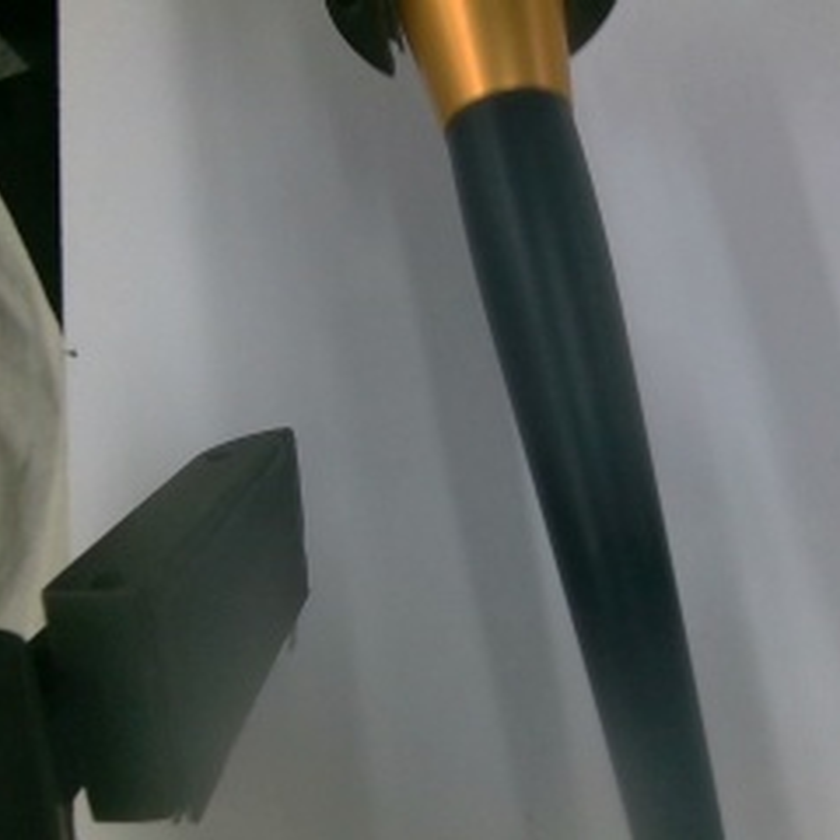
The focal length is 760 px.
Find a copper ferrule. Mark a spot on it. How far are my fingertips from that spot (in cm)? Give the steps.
Where the fingertips would meet: pixel (594, 462), depth ≈ 11.2 cm
Copper ferrule: pixel (488, 43), depth ≈ 9.2 cm
Forward = object depth − fingertip depth = 9.2 − 11.2 = -2.0 cm
Right of the fingertips ≈ -1.4 cm
Down from the fingertips ≈ -5.2 cm
Total distance = √(forward² + right² + down²) = √((-2.0)² + (-1.4)² + (-5.2)²) = 5.7 cm
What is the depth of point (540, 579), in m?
0.174
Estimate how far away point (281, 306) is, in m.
0.188
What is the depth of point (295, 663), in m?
0.176
